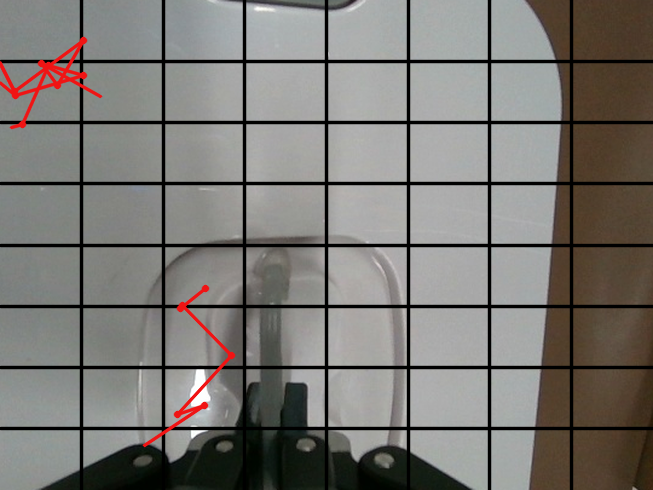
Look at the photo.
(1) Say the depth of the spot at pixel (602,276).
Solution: Estimated at 42.8 cm.
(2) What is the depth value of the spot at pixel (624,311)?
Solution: 44.4 cm, roughly.
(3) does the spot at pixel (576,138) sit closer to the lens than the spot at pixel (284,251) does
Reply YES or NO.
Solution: NO.
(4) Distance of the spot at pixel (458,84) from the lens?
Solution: 16.9 cm from the camera.
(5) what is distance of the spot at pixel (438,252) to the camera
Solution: Its depth is about 18.0 cm.
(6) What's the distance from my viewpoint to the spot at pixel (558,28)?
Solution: The camera is 37.8 cm from the spot at pixel (558,28).
